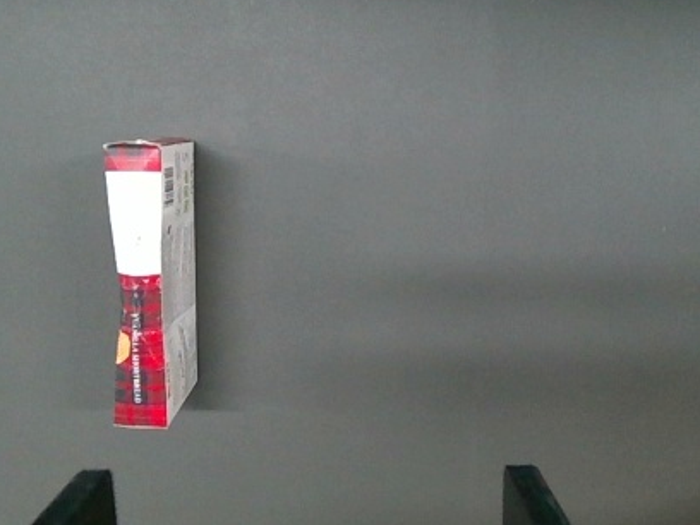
Depth to pixel (241, 175), please. Measure in centimeters.
53.2 centimetres
Let me know how far beyond pixel (127, 254) pixel (522, 237) sits along the viewing direction. Measure in centimeters.
9.8 centimetres
In this picture, how far from the camera is pixel (548, 385)? Measure in centimeters.
56.6 centimetres
What distance is pixel (366, 191) from the camera at? Measure in centimeters.
53.5 centimetres
